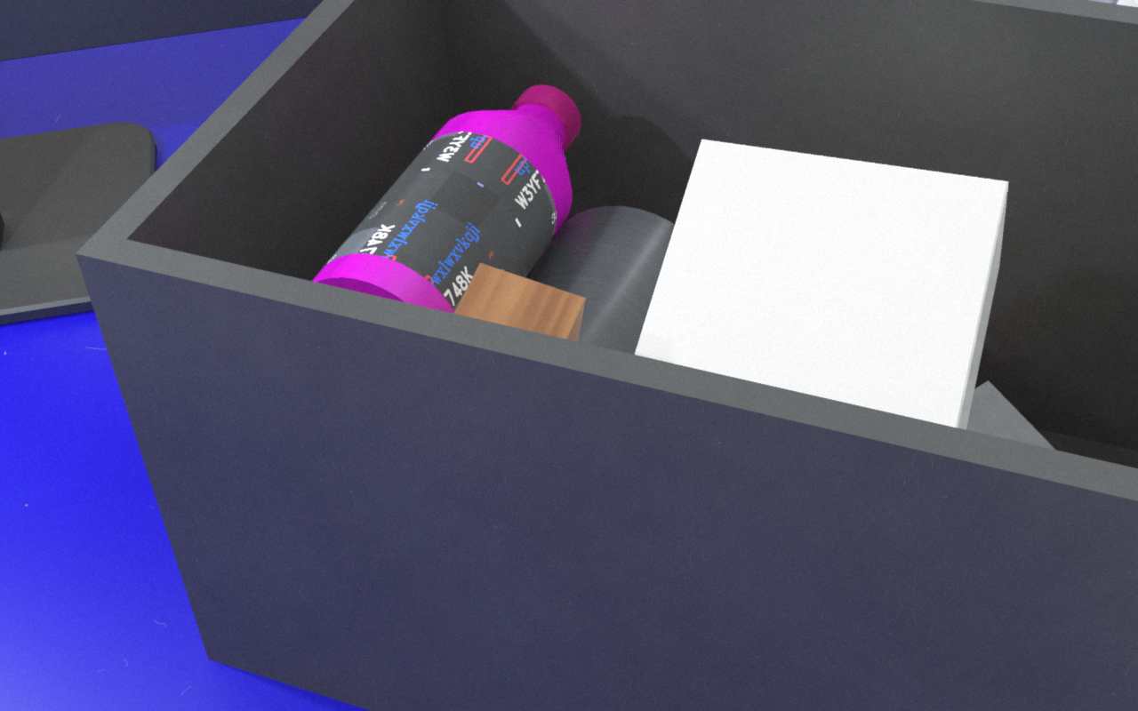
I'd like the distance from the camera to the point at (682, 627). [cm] 58
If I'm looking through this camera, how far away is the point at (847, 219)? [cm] 62
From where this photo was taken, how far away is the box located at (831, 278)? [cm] 61
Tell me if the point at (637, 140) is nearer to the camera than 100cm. Yes
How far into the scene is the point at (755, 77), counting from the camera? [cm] 73
